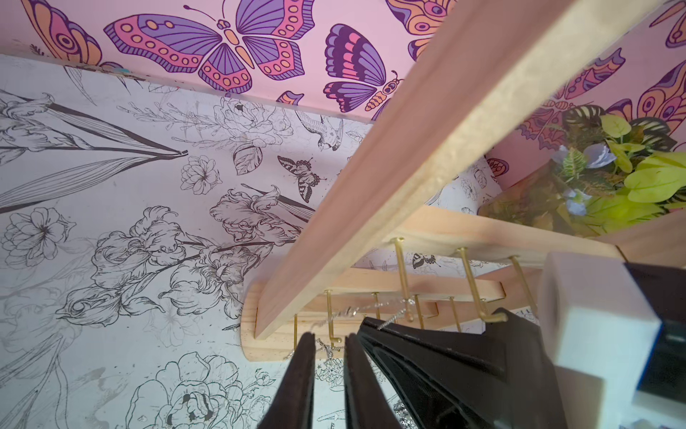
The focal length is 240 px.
Suppose a fan blew on the gold hook near (468, 269) from the side that faces the centre of the picture. Which way would it get pushed, left or right?
right
After a horizontal flip of this photo, the gripper would be on which side of the gold hook near (468, 269): right or left?
right
